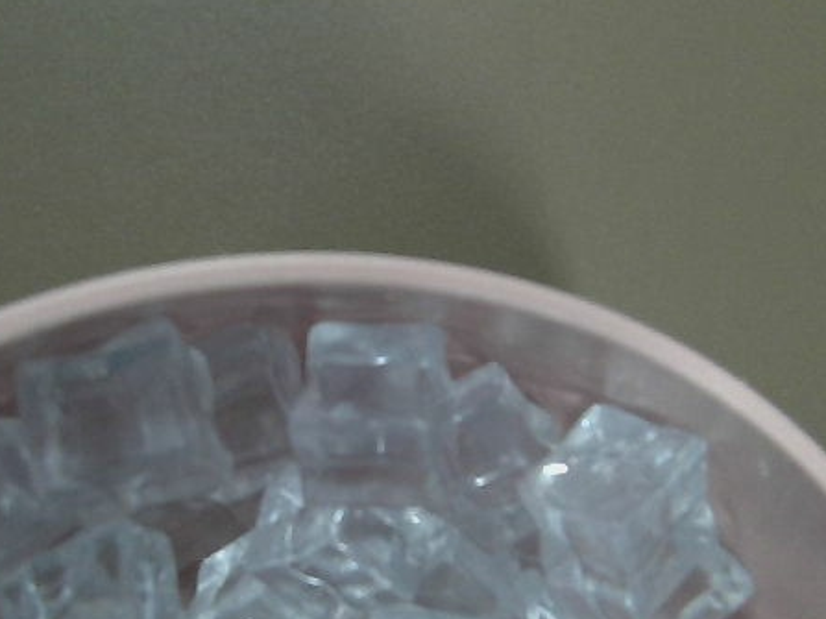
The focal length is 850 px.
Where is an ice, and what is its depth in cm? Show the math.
Pixel: (117, 414)
Opposite edges: (40, 454), (211, 395)
Size in pixels = sqrt((211 - 40)^2 + (454 - 395)^2) = 181 px
Actual size ≈ 2.6 cm
Depth = focal length * actual size / size in pixels = 850 * 2.6 / 181 = 12.2 cm
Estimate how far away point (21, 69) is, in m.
0.180
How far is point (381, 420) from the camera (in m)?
0.135
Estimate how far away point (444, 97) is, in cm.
19.3
